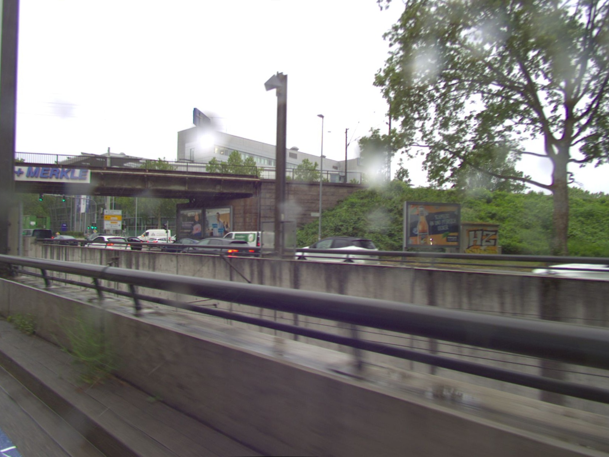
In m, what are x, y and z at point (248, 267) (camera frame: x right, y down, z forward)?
(-2.02, 1.34, 13.45)

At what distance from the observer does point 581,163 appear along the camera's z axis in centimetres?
2286

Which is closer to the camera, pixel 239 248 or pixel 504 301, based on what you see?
pixel 504 301

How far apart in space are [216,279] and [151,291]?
4.74 m

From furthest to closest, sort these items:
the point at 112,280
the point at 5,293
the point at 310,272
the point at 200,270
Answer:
1. the point at 112,280
2. the point at 200,270
3. the point at 310,272
4. the point at 5,293

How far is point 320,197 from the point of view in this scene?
1090 inches

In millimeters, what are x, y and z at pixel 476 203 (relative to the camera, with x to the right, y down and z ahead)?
(15361, -2221, 35294)

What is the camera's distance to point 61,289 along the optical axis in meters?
24.1

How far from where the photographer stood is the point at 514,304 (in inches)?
333

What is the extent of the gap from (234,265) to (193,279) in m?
2.53

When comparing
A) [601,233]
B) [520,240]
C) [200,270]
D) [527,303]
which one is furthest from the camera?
[601,233]

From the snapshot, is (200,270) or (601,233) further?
(601,233)

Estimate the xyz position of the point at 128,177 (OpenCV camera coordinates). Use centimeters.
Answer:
(-1421, -399, 2976)

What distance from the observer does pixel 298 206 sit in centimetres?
3315

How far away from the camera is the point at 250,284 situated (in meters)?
13.3

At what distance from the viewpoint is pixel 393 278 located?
10.1 metres

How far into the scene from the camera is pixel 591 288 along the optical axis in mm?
7683

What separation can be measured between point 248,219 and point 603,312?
2681cm

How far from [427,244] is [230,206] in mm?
17059

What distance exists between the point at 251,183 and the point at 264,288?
67.6 ft

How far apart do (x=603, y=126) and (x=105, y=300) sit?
30.1 metres

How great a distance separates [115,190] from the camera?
108 feet

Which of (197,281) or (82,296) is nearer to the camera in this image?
(197,281)
